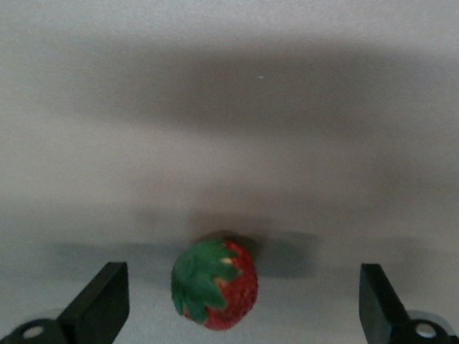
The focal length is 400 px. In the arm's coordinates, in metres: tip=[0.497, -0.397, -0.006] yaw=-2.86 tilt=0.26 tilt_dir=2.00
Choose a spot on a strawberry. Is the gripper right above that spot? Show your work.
Strawberry: at (213, 284)
Where the gripper would land: (244, 272)
Offset right in the picture: about -0.010 m
Offset up in the picture: about 0.013 m, after correcting for the viewing angle (in raw pixels, the point is below the landing spot)
Picture right, in the arm's axes = (cos(yaw), sin(yaw)) = (cos(-2.86), sin(-2.86)) = (-0.961, -0.278)
Picture up, in the arm's axes = (-sin(yaw), cos(yaw)) = (0.278, -0.961)
Move = offset right * picture right + offset up * picture up = -0.010 * (-0.961, -0.278) + 0.013 * (0.278, -0.961) = (0.013, -0.010) m
New position = tip + move = (0.497, -0.397) + (0.013, -0.010) = (0.510, -0.407) m
Length of the move = sqrt(0.013^2 + (-0.010)^2) = 0.016 m
Lined up (within 0.02 m)? 0.016 < 0.02, so yes
